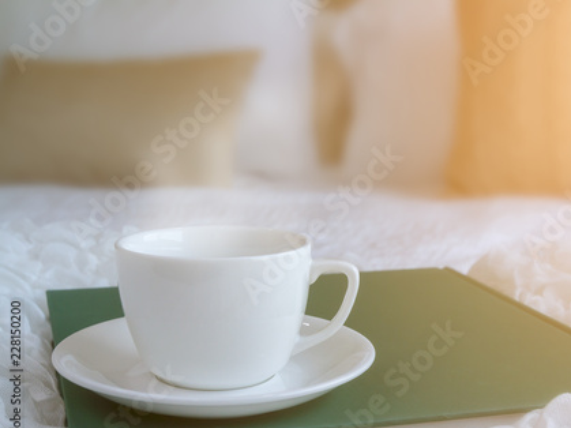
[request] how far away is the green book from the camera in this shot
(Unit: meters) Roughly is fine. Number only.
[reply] 0.62
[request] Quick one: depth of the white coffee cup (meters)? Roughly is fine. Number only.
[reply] 0.58
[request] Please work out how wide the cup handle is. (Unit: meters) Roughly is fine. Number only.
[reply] 0.02
